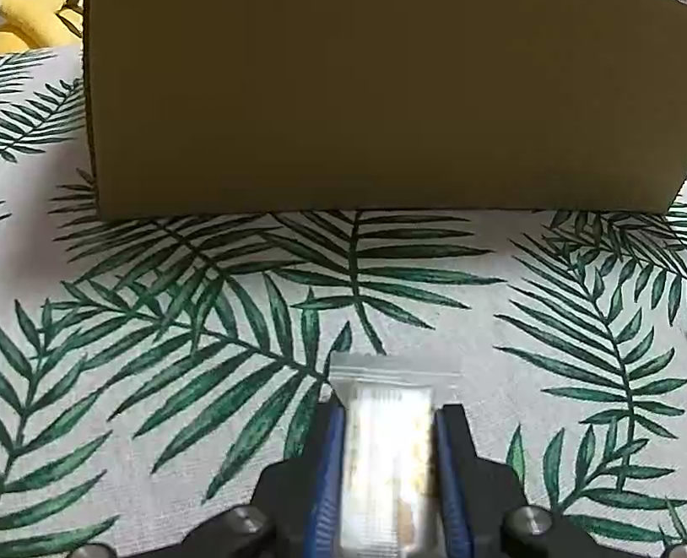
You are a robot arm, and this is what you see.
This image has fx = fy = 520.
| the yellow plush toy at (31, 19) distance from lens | 0.654 m |
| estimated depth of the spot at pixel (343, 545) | 0.099 m |
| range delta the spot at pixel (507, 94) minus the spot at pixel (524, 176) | -0.034 m |
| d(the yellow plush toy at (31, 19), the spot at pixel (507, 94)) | 0.821 m |
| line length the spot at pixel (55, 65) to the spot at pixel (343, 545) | 0.356 m |
